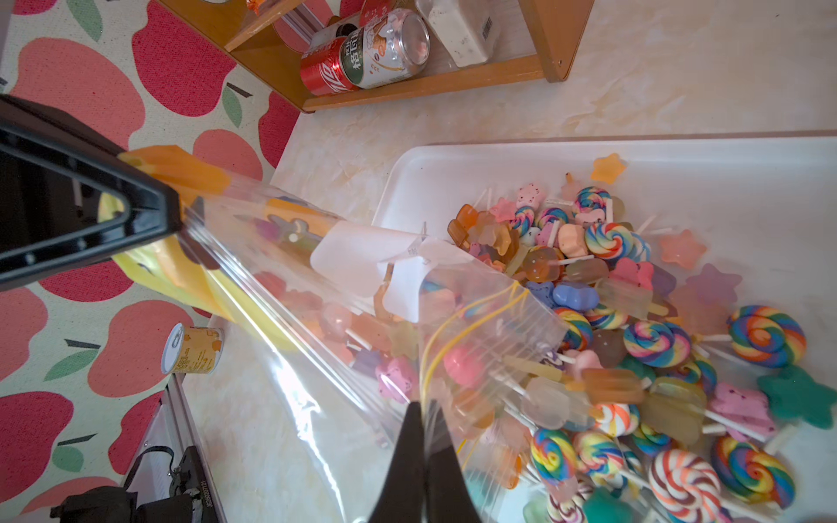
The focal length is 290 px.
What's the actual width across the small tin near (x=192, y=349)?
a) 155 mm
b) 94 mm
b
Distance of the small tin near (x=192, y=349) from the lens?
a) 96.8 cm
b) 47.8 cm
b
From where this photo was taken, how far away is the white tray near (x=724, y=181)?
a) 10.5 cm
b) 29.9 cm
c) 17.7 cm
c
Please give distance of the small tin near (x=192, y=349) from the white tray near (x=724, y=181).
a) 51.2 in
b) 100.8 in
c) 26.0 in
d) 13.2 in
c
